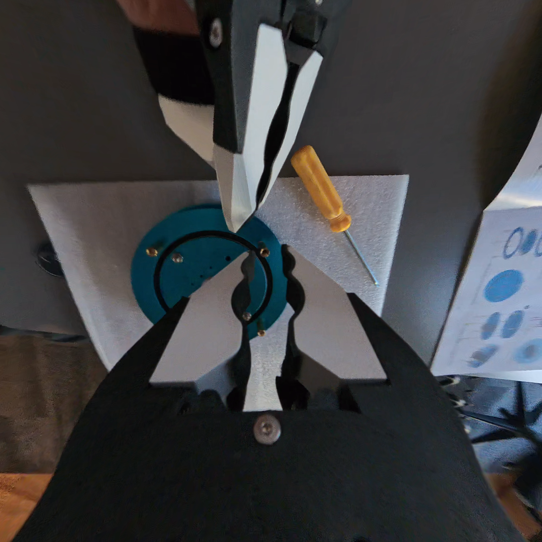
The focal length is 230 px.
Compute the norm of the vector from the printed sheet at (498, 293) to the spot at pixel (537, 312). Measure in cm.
6.4 centimetres
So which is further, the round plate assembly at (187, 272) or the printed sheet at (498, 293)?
the printed sheet
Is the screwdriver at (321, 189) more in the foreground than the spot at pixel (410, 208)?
yes
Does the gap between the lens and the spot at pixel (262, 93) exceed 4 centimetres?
yes
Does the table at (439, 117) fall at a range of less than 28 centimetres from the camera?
yes
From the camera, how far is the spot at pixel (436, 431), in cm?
5.3 centimetres
